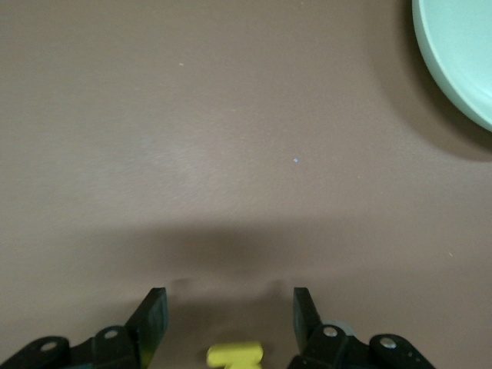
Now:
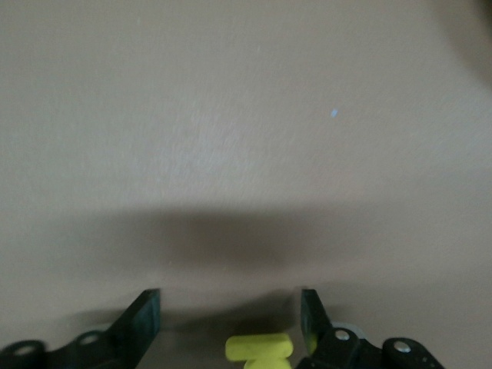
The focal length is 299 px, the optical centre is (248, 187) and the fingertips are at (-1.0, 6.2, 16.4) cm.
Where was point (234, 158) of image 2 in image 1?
[217, 189]
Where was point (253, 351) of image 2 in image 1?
[230, 358]
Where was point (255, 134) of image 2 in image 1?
[233, 172]
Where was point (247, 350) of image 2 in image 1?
[225, 357]
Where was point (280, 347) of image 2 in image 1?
[252, 353]
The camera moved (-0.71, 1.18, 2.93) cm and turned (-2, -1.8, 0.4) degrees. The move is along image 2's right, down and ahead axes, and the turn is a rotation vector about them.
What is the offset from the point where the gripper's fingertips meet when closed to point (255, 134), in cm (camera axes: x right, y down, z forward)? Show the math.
Same point in image 1: (233, 172)
Lens distortion: small
With the camera's turn undone = (233, 172) rotated by (2, 1.8, -0.4) degrees = (242, 162)
Disparity in y = 162 - 134 = 28 px
Pixels from centre = 162 - 187 = -25 px
Depth = (focal length * move down - pixels from centre * move ahead) / disparity = (299 * 1.18 - (-25) * 2.93) / 28 = (352.82 - (-73.25)) / 28 = 426.07 / 28 = 15.2 cm
Right of the camera = (x - centre x) * depth / focal length = (255 - 248) * 15.2 / 299 = 0.4 cm
Down from the camera = (y - centre y) * depth / focal length = (134 - 187) * 15.2 / 299 = -2.7 cm
From the fingertips = (right, down, depth) - fingertips = (0.4, -2.7, 15.2) - (-1.0, 6.2, 16.4) = (1.4, -8.9, -1.2) cm
Between the fingers? no
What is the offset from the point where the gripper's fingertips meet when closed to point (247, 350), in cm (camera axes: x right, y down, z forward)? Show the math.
Same point in image 1: (225, 357)
Lens distortion: small, but the point shifts too little to triangulate reliably
Estimated depth ≈ 14.8 cm
Right of the camera = (x - centre x) * depth / focal length = (247 - 248) * 14.8 / 299 = 0.0 cm
Down from the camera = (y - centre y) * depth / focal length = (350 - 187) * 14.8 / 299 = 8.1 cm
From the fingertips = (right, down, depth) - fingertips = (0.0, 8.1, 14.8) - (-1.0, 6.2, 16.4) = (1.0, 1.9, -1.6) cm
Between the fingers? maybe
